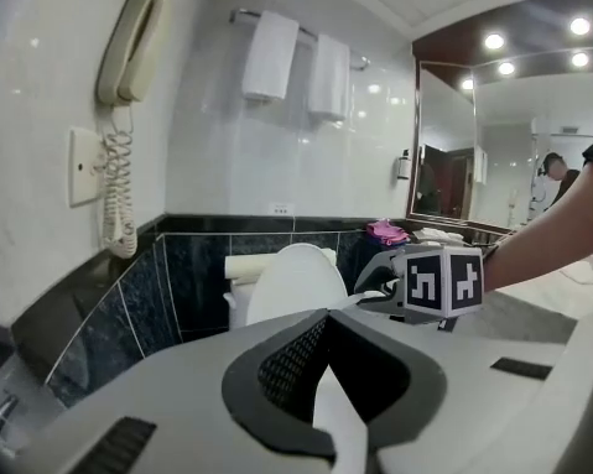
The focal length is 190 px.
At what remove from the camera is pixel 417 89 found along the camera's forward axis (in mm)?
779

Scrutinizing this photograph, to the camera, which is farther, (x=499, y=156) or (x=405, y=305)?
(x=499, y=156)

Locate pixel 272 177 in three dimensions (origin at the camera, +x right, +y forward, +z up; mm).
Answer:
(-90, 666, 215)

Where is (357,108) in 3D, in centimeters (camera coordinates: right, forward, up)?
(25.9, 69.7, 58.6)

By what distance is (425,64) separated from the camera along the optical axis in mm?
719

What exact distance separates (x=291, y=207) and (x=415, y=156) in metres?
0.81

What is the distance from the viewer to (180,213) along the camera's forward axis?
0.59 metres

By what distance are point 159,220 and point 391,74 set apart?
1.25 meters

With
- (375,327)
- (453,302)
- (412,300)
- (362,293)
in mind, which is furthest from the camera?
(362,293)

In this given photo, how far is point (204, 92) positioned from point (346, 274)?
97.1 cm

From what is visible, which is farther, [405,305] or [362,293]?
[362,293]

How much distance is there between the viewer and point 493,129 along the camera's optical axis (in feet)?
2.05

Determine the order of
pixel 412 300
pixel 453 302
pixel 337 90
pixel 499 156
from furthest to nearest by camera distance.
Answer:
pixel 499 156
pixel 337 90
pixel 412 300
pixel 453 302

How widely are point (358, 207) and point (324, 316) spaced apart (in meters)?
0.81

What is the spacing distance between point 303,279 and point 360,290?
0.992 ft

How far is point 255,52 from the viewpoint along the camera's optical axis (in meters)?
0.44

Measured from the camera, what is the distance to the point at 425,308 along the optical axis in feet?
0.49

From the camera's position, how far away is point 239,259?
648 millimetres

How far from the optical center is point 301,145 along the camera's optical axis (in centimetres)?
66.6

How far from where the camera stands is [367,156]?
30.89 inches

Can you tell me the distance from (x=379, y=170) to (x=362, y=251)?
1.397 feet

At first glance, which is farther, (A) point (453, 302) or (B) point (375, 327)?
(A) point (453, 302)

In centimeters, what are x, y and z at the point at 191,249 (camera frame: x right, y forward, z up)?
(-36.9, 63.6, -4.8)
